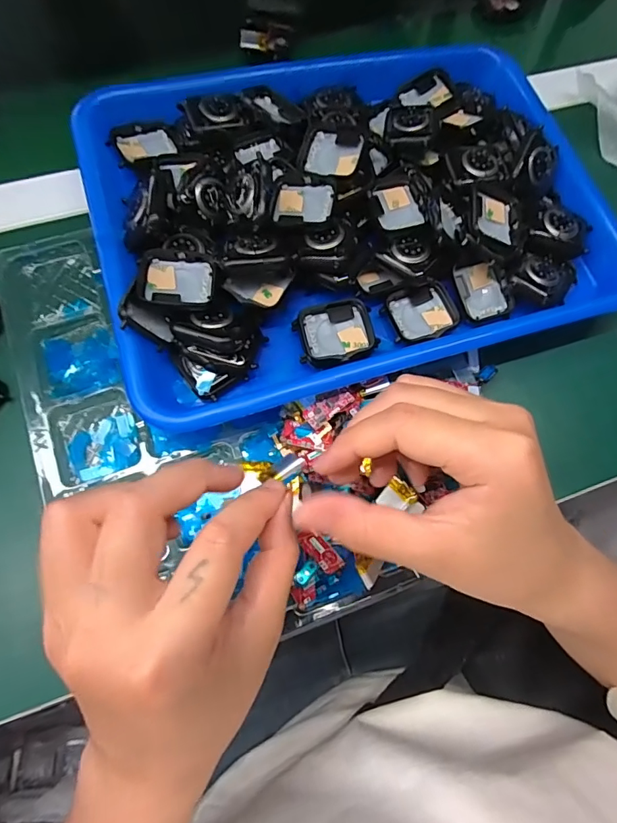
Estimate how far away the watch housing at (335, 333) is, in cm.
28.1
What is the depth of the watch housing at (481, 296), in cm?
30.5
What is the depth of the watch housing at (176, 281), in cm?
26.8
